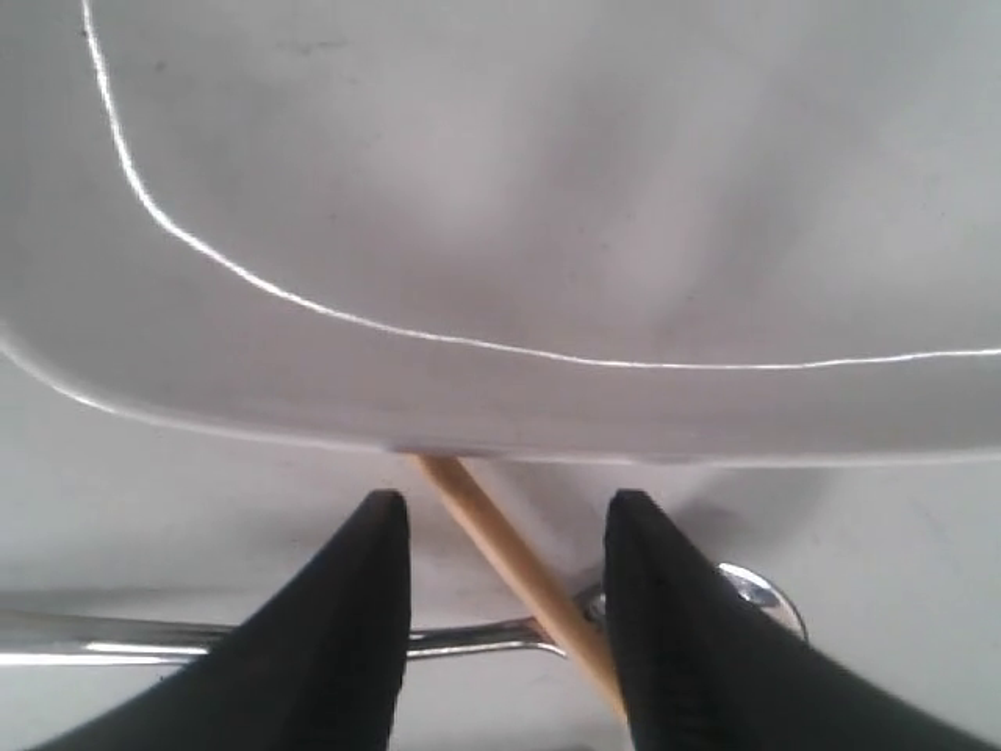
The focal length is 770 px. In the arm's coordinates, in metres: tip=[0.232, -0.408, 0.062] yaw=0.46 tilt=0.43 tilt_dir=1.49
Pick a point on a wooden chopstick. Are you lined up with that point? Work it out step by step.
Wooden chopstick: at (524, 576)
Where the gripper would land: (475, 512)
Offset right in the image ≈ 0.009 m
Offset up in the image ≈ -0.012 m
Image right, in the arm's axes = (cos(yaw), sin(yaw)) = (cos(0.46), sin(0.46)) = (0.896, 0.444)
Image up, in the arm's axes = (-sin(yaw), cos(yaw)) = (-0.444, 0.896)
Move = offset right × image right + offset up × image up = 0.009 × (0.896, 0.444) + (-0.012) × (-0.444, 0.896) = (0.013, -0.007) m
Goal = tip + move = (0.232, -0.408) + (0.013, -0.007) = (0.245, -0.415) m
Distance to move = √(0.013² + (-0.007)²) = 0.015 m
Lined up (within 0.02 m)? 0.015 < 0.02, so yes
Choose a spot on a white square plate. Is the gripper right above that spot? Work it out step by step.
White square plate: at (548, 188)
Where the gripper would land: (475, 512)
Offset right in the image ≈ 0.015 m
Offset up in the image ≈ 0.062 m
Image right, in the arm's axes = (cos(yaw), sin(yaw)) = (cos(0.46), sin(0.46)) = (0.896, 0.444)
Image up, in the arm's axes = (-sin(yaw), cos(yaw)) = (-0.444, 0.896)
Move = offset right × image right + offset up × image up = 0.015 × (0.896, 0.444) + 0.062 × (-0.444, 0.896) = (-0.014, 0.062) m
Goal = tip + move = (0.232, -0.408) + (-0.014, 0.062) = (0.218, -0.346) m
Distance to move = √((-0.014)² + 0.062²) = 0.064 m
Lined up (within 0.02 m)? 0.064 ≥ 0.02, so no
